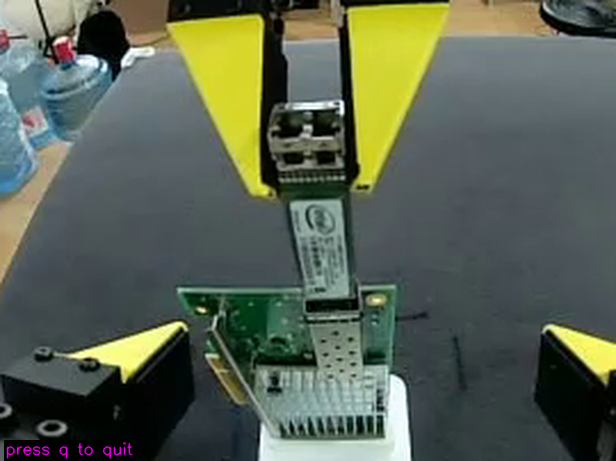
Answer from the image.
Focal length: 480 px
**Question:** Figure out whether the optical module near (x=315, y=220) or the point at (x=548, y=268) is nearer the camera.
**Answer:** I'd say the optical module near (x=315, y=220).

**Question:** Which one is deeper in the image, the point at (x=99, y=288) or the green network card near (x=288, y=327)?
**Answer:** Farther: the point at (x=99, y=288)

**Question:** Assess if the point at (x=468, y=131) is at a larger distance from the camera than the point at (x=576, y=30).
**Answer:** Nope.

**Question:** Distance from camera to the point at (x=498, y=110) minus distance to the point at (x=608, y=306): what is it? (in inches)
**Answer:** Roughly 5.9 inches farther from the camera.

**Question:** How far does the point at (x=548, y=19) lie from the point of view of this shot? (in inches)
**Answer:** Its depth is about 52.6 inches.

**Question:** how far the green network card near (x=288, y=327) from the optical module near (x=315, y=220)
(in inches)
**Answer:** It comes to 2.0 inches.

